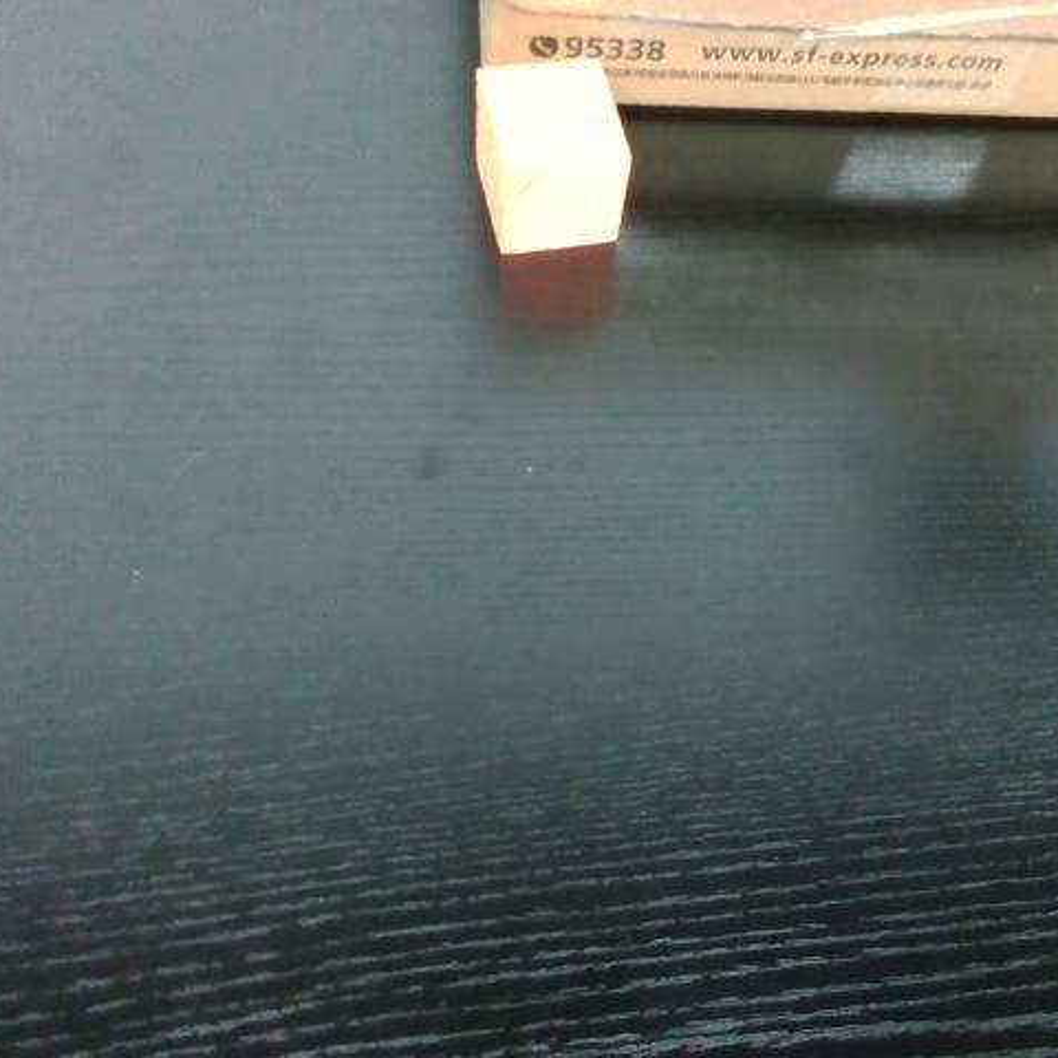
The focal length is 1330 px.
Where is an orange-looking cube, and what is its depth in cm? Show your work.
Position in the image: (549, 137)
Edge pixels: (544, 63), (562, 247)
Apparent size = √((562 - 544)² + (247 - 63)²) = 185 px
Physical size ≈ 4.9 cm
Depth = focal length · physical size / apparent size = 1330 · 4.9 / 185 = 35.2 cm
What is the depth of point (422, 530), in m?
0.34
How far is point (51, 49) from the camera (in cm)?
39.7
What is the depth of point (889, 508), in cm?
36.3
